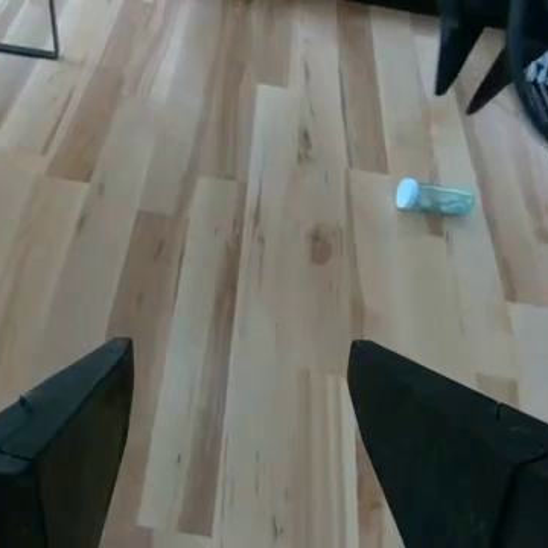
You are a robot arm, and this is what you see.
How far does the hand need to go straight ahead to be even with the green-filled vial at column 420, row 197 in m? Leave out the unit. 0.332
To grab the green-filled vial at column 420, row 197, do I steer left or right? right
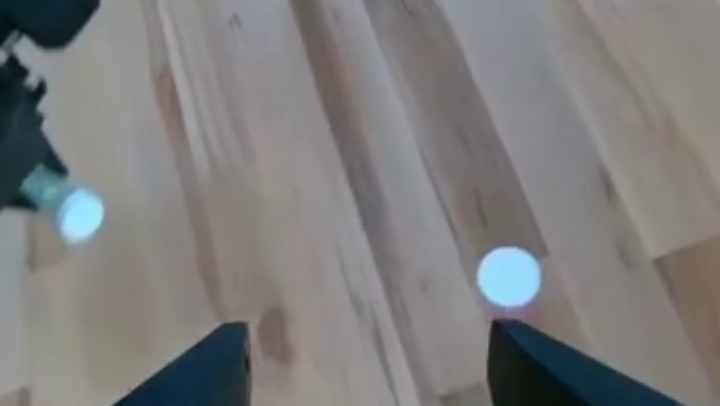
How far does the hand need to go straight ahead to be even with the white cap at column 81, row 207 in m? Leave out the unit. 0.264
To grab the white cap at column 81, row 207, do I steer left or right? left
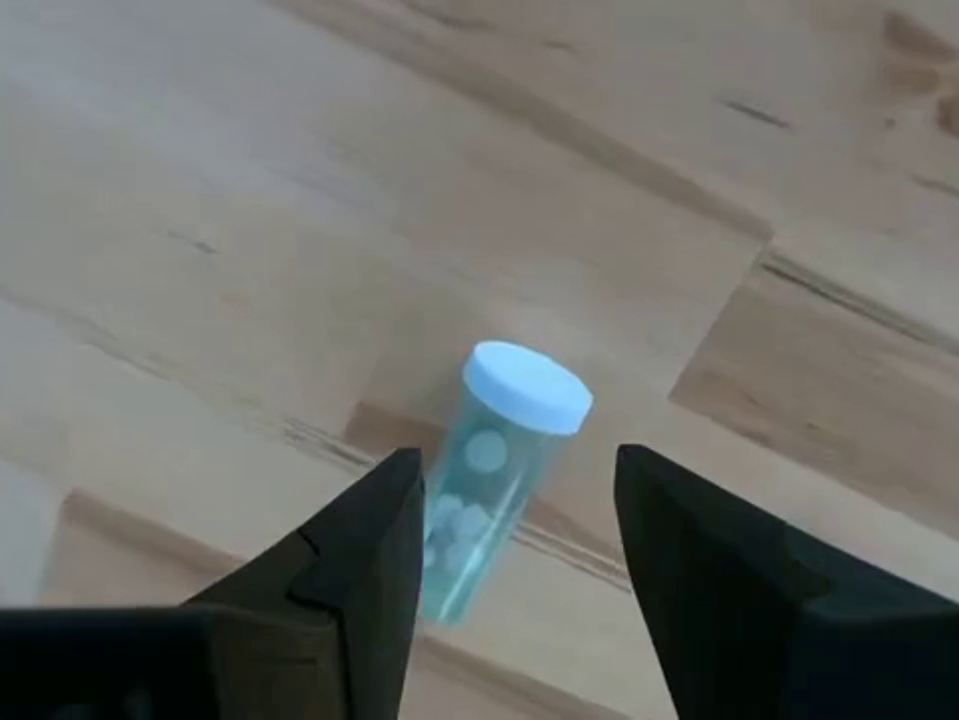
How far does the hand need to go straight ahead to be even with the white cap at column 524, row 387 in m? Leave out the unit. 0.035
